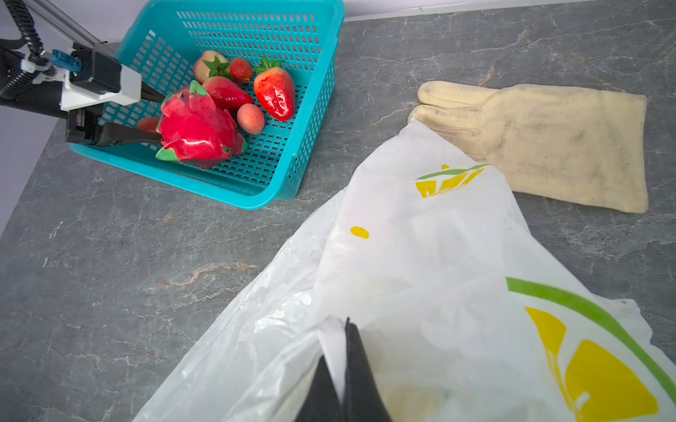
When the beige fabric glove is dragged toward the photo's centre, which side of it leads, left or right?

Left.

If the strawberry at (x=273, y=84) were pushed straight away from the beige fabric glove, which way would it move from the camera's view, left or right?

Left.

